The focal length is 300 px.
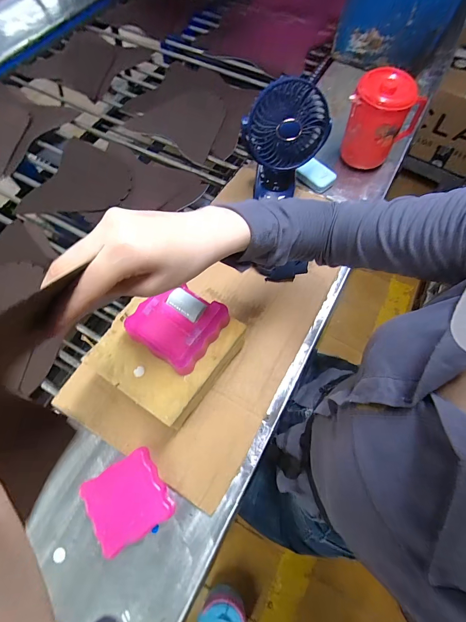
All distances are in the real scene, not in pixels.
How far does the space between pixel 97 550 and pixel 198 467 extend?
16.9 cm

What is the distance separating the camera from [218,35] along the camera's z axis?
0.99 meters

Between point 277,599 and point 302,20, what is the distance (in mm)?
1829

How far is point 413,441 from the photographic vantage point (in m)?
0.22

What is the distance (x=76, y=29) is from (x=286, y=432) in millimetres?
1326

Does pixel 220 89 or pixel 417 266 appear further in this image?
pixel 220 89

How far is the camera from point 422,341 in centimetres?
25.8

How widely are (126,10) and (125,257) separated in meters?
1.30

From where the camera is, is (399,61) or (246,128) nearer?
(246,128)

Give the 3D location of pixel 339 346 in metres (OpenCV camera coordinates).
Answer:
(0.466, 0.154, 1.315)

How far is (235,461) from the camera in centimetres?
46.6

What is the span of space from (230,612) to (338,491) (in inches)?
34.37

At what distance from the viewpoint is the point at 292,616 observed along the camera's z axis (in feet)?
3.03

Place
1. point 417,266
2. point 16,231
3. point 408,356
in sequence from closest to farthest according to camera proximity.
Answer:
point 408,356
point 417,266
point 16,231

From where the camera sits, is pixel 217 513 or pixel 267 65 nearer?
pixel 217 513

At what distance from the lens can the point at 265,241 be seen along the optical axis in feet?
0.96

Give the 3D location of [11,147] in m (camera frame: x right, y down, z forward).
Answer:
(-0.573, -0.422, 0.781)

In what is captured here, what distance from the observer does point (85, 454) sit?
464 millimetres

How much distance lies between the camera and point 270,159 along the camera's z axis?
0.56m

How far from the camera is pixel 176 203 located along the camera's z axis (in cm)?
71.2

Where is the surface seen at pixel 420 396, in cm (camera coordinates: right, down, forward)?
(14.4, 6.5, 23.1)

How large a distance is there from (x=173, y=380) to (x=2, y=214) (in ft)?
2.02

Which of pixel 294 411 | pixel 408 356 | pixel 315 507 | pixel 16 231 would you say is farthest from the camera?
pixel 16 231
